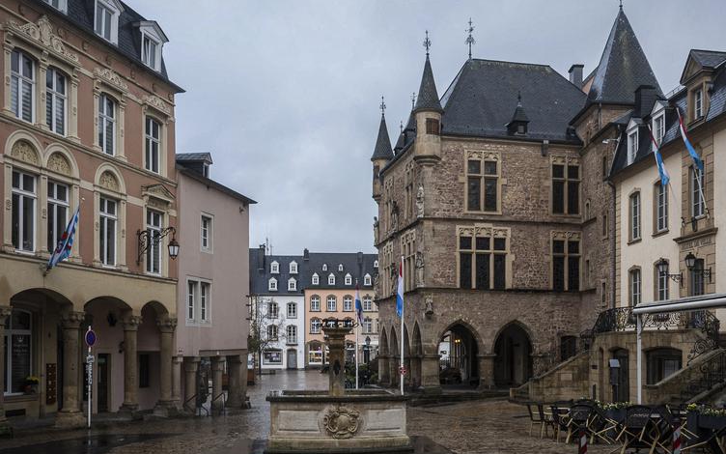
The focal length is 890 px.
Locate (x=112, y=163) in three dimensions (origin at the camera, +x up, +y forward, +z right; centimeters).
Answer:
(197, 2786, -779)

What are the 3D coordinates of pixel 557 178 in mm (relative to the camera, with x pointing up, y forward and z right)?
(2322, 41897, 9268)

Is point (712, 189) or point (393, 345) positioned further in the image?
point (393, 345)

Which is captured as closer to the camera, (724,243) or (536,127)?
(724,243)

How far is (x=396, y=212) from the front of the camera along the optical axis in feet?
153

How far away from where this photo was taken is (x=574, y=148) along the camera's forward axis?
41993 millimetres

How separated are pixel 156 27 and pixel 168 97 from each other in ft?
8.10

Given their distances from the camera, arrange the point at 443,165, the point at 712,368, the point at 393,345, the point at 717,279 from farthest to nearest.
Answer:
the point at 393,345 > the point at 443,165 > the point at 717,279 > the point at 712,368

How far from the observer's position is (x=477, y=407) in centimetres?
3334

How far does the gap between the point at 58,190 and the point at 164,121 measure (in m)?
6.87

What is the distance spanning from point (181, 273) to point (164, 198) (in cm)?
287

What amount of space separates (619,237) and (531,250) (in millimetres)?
7284

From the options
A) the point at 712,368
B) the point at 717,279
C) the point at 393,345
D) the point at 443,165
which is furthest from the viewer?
the point at 393,345

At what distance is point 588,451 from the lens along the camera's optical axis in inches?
685

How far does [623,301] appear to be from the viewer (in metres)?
34.0

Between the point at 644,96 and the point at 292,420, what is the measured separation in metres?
26.4

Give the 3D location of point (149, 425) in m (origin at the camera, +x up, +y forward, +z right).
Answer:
(-5.91, 26.61, -6.36)

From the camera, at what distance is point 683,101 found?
30097 millimetres

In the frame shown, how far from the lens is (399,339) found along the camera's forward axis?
154 ft

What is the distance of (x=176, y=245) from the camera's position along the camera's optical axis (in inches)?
1141

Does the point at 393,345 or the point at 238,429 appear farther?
the point at 393,345

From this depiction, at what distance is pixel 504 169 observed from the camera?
136 feet

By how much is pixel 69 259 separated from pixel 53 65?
17.8 ft
